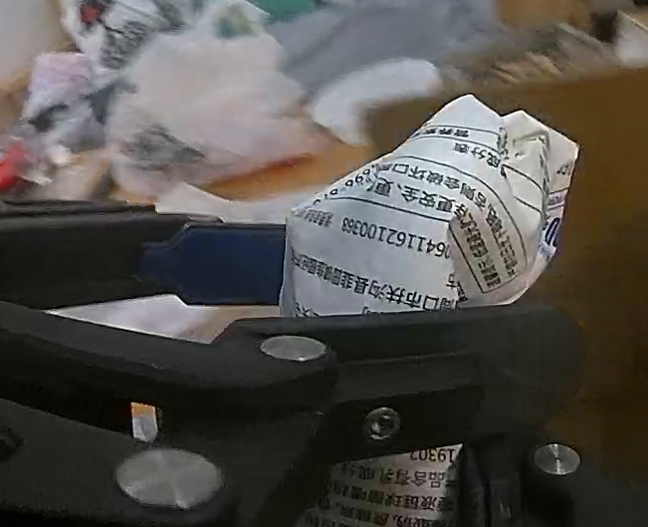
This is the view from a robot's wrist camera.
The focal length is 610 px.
Given pixel 465,251 and pixel 317,127, return the one closer to the camera. Reply in plain English.
Answer:
Pixel 465,251 sits closer.
Next, the distance between pixel 465,251 and pixel 297,104. No need to be exact. Reply in plain English.
Answer:
My estimate is 59cm.
How far back from the lens is pixel 297,104? No need to be exact. Reply in plain English.
Answer:
66cm or so.
Pixel 512,4 nearer to the lens than pixel 278,129? (Y/N)
Answer:
N
Give the depth of pixel 331,97 relative to the camera. No need to be exact. Reply in plain English.
Answer:
Estimated at 67cm.
Let me check the distance from pixel 331,97 to pixel 317,127. No need to be exact. Reply in plain English.
Answer:
4cm
